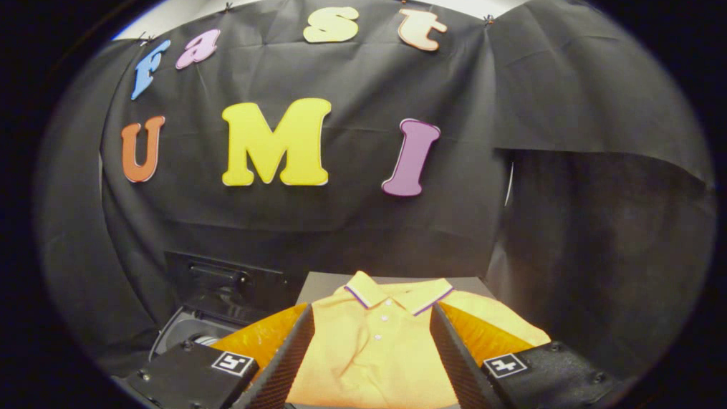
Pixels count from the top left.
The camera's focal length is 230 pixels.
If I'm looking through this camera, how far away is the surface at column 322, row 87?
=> around 63.3 cm
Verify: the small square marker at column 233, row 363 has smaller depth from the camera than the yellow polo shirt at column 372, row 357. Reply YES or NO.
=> YES
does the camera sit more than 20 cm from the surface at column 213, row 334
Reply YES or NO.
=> YES
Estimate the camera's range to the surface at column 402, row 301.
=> around 32.5 cm
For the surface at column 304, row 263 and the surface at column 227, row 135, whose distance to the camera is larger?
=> the surface at column 304, row 263
